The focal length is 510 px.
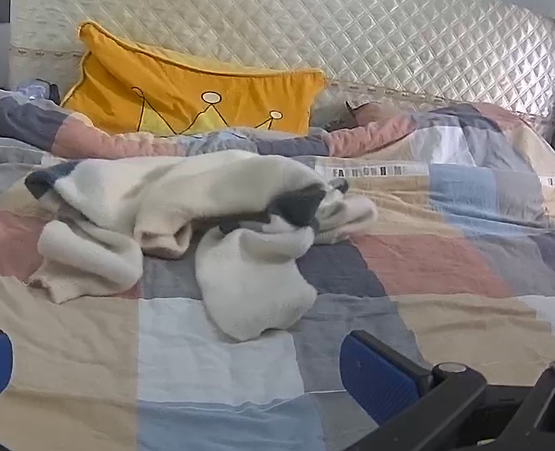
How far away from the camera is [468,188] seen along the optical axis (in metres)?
1.046

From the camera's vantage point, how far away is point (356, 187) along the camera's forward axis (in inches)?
40.04

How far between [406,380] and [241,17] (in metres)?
1.380

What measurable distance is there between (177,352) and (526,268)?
0.657 m

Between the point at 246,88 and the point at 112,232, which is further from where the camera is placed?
the point at 246,88

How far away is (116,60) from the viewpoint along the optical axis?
1192 millimetres

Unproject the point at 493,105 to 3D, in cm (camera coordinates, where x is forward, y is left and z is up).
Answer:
(140.2, -66.7, 35.2)

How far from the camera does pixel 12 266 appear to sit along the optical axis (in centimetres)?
58.7

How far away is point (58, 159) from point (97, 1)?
0.633 meters

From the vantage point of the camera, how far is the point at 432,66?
1.457 meters

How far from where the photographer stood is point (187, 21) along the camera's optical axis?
1324 millimetres

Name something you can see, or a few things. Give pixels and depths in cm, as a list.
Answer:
- yellow cushion (193,86): 124.5 cm
- crumpled cream garment (179,226): 71.1 cm

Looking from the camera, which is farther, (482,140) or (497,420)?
(482,140)

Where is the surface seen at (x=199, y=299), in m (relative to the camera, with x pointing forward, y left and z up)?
(0.611, 0.095, -0.091)

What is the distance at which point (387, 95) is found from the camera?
147.0 cm

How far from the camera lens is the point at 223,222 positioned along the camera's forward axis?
735 mm

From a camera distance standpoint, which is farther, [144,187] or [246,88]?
[246,88]

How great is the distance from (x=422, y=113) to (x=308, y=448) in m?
0.991
